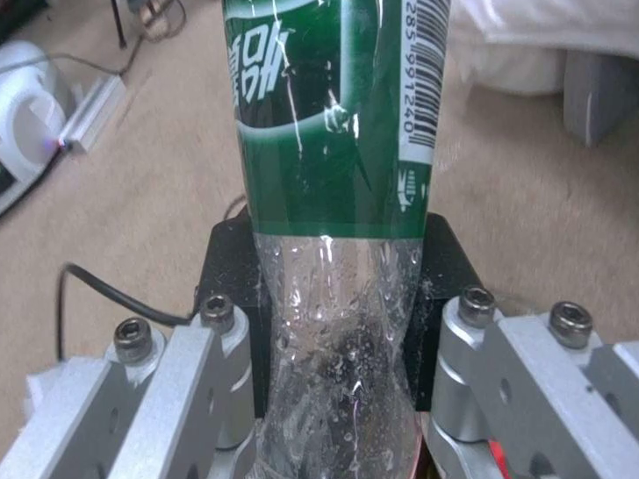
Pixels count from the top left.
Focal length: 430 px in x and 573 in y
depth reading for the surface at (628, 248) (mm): 649
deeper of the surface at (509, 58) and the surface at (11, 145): surface at (11, 145)
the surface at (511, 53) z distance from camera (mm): 765
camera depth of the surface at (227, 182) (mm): 996
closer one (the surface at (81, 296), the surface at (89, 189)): surface at (81, 296)
